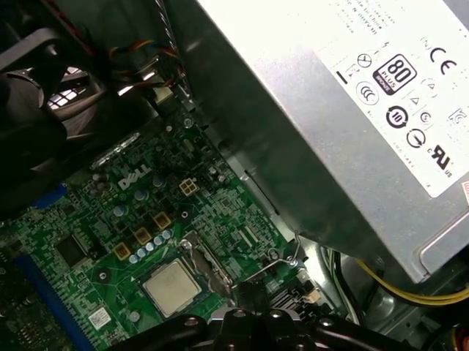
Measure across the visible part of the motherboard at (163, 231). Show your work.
Physical span ≈ 16.1 cm
Edges: (55, 311), (238, 177)
Span in pixels = √((238 - 55)² + (311 - 177)²) = 227 px
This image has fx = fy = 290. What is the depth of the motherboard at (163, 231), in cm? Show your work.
Depth = focal length × physical span / span in pixels = 290 × 16.1 / 227 = 20.6 cm
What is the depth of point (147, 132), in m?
0.222
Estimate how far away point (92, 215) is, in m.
0.217
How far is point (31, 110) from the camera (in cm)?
11.7
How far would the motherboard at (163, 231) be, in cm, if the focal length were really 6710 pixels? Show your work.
Depth = focal length × physical span / span in pixels = 6710 × 16.1 / 227 = 475.9 cm
